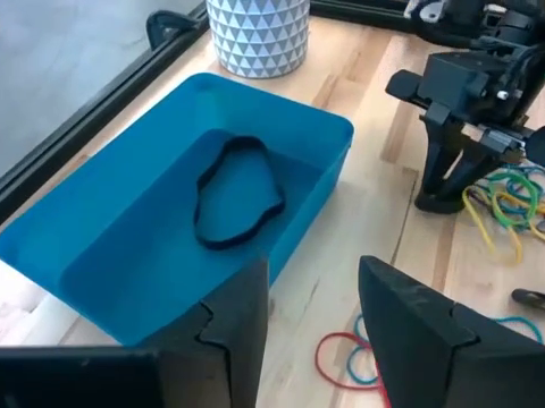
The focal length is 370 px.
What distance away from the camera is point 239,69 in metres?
0.488

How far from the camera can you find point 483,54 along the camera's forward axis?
292 mm

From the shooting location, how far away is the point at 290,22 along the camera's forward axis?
44.0 centimetres

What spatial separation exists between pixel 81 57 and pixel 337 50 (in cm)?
214.9

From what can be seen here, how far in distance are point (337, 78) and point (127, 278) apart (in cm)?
35.4

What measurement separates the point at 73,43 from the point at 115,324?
250.1cm

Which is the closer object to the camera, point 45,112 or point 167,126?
point 167,126

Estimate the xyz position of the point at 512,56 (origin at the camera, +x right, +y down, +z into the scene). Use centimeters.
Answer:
(18.4, -11.4, 27.6)

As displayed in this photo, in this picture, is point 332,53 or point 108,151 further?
point 332,53

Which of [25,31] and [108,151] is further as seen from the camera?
[25,31]

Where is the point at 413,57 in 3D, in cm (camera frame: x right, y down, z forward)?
(19.8, -20.6, 51.0)

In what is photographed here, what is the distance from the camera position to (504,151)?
290 mm

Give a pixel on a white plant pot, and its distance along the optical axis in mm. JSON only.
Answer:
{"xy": [258, 35], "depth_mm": 442}

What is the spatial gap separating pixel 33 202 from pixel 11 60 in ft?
7.755

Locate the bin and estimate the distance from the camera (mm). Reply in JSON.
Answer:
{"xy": [98, 228], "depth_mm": 347}

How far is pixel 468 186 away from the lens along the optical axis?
1.088 feet

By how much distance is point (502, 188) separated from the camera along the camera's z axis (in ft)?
1.173

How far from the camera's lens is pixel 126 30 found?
2.347 m

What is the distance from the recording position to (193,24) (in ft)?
1.797
